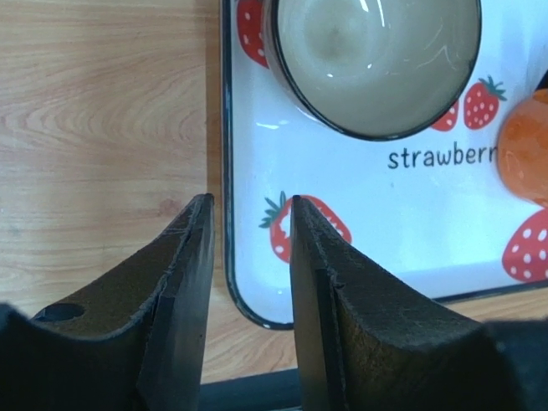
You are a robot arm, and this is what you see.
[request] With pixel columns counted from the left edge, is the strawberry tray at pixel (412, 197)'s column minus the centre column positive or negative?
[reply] Positive.
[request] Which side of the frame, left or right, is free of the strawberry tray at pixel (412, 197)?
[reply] Left.
